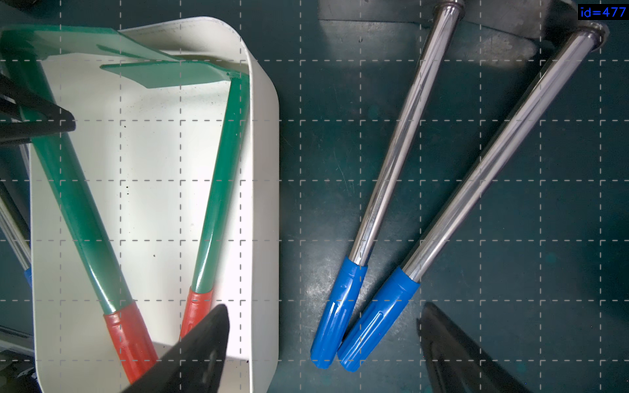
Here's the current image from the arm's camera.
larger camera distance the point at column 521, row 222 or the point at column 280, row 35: The point at column 280, row 35.
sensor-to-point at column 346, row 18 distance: 237 mm.
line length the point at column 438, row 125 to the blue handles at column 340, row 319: 211 mm.
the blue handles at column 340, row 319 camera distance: 230 mm.
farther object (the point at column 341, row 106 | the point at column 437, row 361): The point at column 341, row 106.
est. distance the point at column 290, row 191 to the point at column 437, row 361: 199 mm.
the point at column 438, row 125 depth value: 223 mm.
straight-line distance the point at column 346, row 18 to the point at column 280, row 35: 76 mm.
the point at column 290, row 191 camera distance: 256 mm.
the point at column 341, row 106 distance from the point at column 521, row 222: 206 mm.
